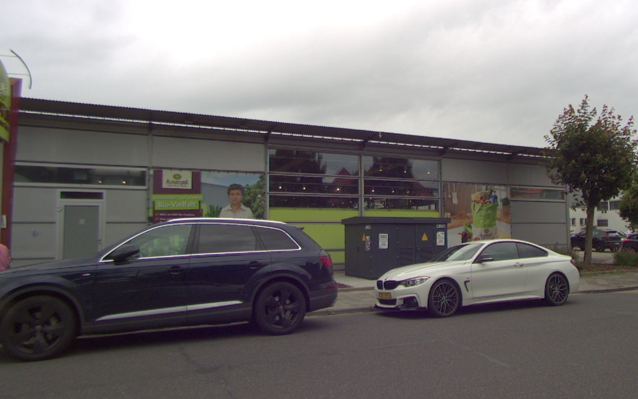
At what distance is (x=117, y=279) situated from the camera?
6196 millimetres

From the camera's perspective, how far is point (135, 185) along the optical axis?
596 inches

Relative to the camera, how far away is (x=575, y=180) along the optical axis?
17636 millimetres

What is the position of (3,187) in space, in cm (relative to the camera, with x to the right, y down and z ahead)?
(-766, -27, 1203)

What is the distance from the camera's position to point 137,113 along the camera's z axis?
14.9m

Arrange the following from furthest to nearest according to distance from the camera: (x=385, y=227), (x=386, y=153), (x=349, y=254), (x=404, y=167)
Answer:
(x=404, y=167) > (x=386, y=153) > (x=349, y=254) > (x=385, y=227)

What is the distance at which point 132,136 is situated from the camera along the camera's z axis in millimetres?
15176

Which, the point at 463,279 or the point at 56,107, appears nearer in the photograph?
the point at 463,279

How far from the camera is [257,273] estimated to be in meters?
6.76

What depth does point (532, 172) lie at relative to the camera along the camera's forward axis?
2094 cm

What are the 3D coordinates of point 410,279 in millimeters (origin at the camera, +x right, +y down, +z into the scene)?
(1657, 1383, 8067)

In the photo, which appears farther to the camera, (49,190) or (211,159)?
(211,159)

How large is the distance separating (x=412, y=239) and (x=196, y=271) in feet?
29.7

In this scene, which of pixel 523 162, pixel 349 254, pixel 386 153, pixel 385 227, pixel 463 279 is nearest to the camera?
pixel 463 279

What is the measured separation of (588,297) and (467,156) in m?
11.5

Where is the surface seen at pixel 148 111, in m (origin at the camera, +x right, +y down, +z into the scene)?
(-5.22, -2.61, 14.74)

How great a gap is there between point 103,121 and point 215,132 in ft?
11.0

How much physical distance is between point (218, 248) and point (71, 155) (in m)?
10.1

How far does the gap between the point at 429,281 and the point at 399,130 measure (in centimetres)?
985

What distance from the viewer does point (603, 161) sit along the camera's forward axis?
56.6 feet

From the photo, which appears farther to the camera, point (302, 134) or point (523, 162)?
point (523, 162)

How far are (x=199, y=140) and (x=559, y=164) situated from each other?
1392 cm

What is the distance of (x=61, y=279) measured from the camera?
603 centimetres
